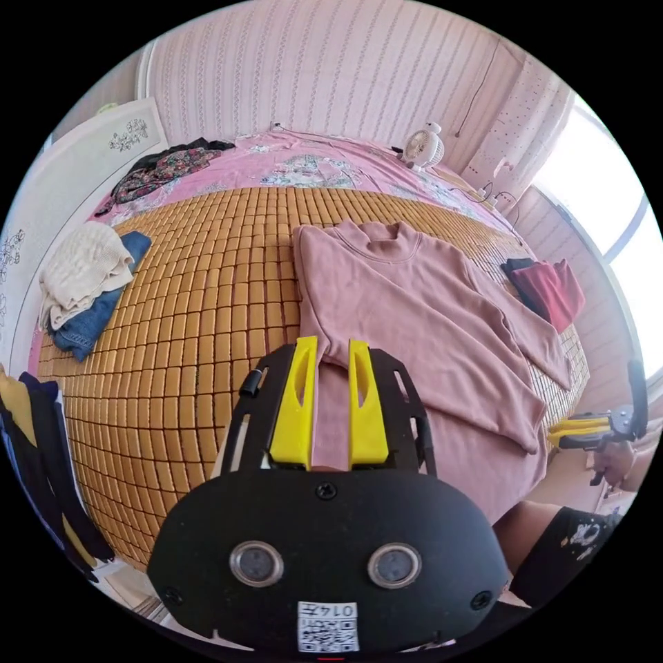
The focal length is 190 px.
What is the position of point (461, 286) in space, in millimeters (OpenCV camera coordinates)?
(283, -113, 370)

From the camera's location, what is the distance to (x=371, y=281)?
32.3cm

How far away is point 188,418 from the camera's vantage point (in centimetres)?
19.4

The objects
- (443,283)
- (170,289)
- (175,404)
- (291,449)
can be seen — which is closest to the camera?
(291,449)

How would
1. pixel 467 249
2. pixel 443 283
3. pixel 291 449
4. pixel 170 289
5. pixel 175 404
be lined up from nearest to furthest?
pixel 291 449
pixel 175 404
pixel 170 289
pixel 443 283
pixel 467 249

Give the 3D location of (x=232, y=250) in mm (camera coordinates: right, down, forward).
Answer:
(-197, -167, 321)

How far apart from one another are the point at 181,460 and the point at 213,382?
116mm

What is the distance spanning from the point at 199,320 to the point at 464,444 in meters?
0.455

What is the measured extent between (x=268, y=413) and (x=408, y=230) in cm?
46.9

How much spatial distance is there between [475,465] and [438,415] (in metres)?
0.113

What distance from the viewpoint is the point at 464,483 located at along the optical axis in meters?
0.204

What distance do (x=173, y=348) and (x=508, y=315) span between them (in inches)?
28.00

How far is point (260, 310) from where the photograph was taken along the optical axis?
0.914ft

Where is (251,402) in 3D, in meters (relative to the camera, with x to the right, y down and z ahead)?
(-0.036, 0.028, 0.076)

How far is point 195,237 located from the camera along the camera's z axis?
0.326 meters

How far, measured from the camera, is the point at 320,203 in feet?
1.469

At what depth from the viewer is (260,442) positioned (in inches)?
2.44

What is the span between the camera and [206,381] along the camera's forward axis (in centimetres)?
22.0

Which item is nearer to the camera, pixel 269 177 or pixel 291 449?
pixel 291 449

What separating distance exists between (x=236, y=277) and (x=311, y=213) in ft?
0.845

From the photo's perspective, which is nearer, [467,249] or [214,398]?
[214,398]

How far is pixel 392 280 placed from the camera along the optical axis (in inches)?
13.42
